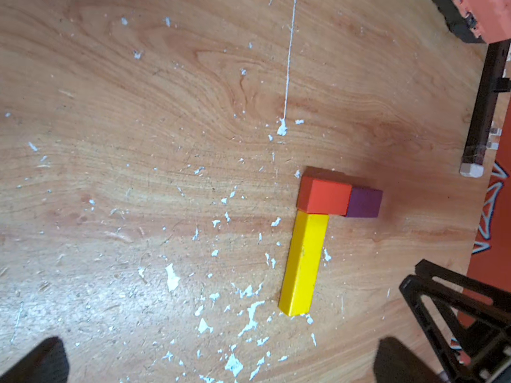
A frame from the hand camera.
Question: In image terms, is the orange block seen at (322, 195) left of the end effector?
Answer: No.

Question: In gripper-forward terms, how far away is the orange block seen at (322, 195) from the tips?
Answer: 184 mm in the pointing direction.

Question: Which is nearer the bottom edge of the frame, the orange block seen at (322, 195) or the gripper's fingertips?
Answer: The gripper's fingertips are nearer the bottom of the frame than the orange block seen at (322, 195).

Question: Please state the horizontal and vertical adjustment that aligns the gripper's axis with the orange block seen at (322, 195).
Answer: Go 94 mm right and 56 mm down.

